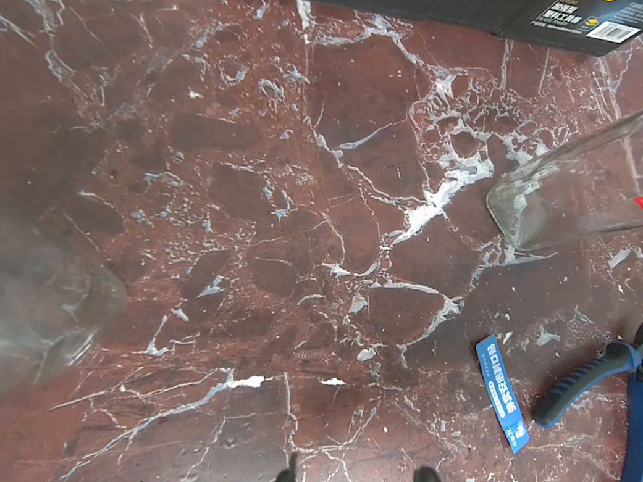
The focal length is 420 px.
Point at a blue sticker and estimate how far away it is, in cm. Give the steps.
Location: (494, 371)
Edges: (484, 340), (520, 449)
Size in pixels = sqrt((520 - 484)**2 + (449 - 340)**2) = 115 px
Physical size ~ 8.0 cm
Distance = focal length * physical size / size in pixels = 420 * 8.0 / 115 = 29.2 cm
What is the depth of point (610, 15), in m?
0.327
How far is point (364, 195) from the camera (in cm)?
29.1
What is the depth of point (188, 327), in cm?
23.8
